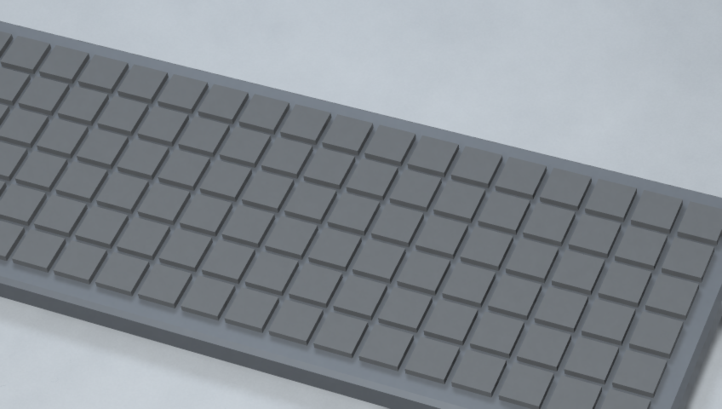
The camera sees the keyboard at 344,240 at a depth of 970 mm.
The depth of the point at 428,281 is 952 mm.
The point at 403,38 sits 1060 mm from the camera.
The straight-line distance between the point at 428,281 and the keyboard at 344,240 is 40 mm.
